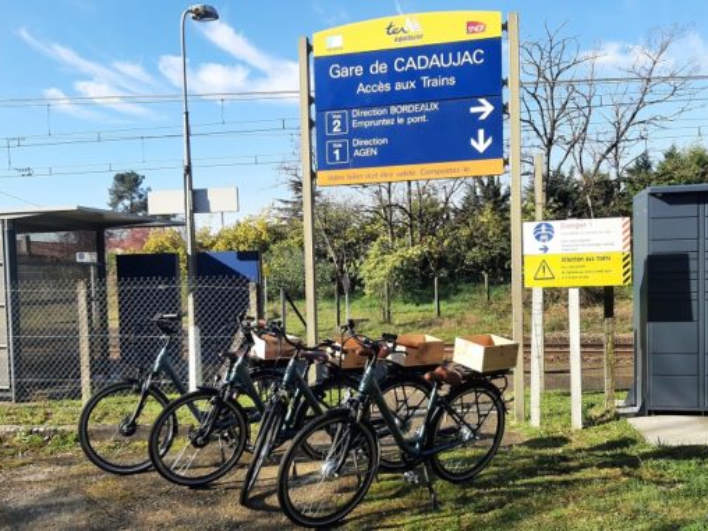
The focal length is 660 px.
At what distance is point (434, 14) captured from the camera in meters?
6.25

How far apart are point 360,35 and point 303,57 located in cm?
59

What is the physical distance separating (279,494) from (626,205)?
2481cm

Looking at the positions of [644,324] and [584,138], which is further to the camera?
[584,138]

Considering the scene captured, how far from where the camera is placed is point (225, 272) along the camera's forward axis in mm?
11439

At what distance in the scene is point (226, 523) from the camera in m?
4.19

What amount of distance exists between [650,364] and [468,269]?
56.2ft

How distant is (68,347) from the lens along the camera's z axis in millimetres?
9244

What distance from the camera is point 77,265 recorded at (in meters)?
10.3

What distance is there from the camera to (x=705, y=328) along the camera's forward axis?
6362 millimetres

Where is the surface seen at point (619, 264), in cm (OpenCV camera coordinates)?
(238, -1, 604)

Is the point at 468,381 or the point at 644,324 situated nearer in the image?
the point at 468,381

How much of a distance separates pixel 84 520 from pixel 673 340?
535 centimetres

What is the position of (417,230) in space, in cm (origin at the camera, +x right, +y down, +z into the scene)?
(220, -121, 2315)

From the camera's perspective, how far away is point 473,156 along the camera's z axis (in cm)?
632

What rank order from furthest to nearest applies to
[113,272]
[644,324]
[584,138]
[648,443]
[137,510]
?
[584,138], [113,272], [644,324], [648,443], [137,510]

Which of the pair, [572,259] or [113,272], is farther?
[113,272]

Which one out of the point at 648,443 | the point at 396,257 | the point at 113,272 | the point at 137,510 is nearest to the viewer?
the point at 137,510

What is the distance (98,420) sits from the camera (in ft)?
17.2

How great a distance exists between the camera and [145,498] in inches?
182

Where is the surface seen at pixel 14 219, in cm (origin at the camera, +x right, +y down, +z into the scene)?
(-444, -60, 853)

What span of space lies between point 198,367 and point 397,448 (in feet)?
8.29

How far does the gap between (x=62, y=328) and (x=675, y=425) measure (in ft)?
25.7
